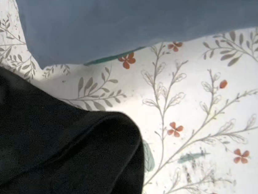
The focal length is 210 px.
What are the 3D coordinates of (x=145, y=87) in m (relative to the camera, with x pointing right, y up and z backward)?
(0.013, 0.008, -0.221)

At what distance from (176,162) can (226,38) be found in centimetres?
11.6

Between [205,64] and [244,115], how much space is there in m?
0.056

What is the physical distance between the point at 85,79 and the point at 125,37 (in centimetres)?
6.2

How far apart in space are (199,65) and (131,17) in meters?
0.094

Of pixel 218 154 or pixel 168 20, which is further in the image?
pixel 218 154

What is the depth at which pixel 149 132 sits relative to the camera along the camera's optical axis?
0.219 m

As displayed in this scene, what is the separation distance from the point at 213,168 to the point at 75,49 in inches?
6.59

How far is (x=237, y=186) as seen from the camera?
0.232 metres

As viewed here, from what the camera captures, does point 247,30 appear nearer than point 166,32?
No

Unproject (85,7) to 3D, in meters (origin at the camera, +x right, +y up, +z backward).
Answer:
(-0.033, 0.063, -0.161)

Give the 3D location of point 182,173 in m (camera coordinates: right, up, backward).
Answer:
(0.048, -0.070, -0.223)

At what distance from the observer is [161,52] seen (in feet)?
0.742

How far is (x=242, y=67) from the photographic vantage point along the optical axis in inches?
9.42

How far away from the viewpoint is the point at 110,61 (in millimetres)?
216

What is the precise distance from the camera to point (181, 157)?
0.734 ft

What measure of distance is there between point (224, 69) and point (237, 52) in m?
0.017

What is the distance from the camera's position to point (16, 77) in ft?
0.629

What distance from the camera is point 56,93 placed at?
8.00 inches

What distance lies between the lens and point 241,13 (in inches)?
7.15

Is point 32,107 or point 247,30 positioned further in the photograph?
point 247,30

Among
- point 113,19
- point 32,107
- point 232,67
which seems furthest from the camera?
point 232,67

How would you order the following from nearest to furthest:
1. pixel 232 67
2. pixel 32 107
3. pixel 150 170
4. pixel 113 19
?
pixel 113 19
pixel 32 107
pixel 150 170
pixel 232 67
